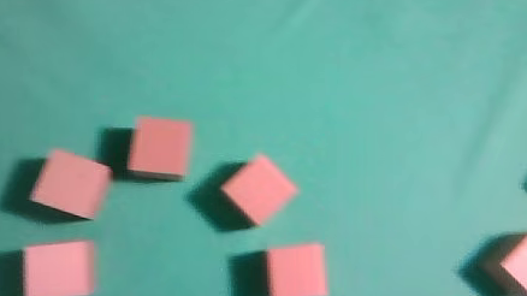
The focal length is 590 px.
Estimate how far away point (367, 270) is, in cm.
36.2
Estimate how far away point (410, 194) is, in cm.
37.3
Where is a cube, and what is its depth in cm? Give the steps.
Location: (72, 184)
Edges: (63, 211), (82, 157)
Size in pixels = sqrt((82 - 63)**2 + (211 - 157)**2) = 57 px
Real size ~ 3.1 cm
Depth = focal length * real size / size in pixels = 590 * 3.1 / 57 = 32.1 cm
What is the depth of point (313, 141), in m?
0.373
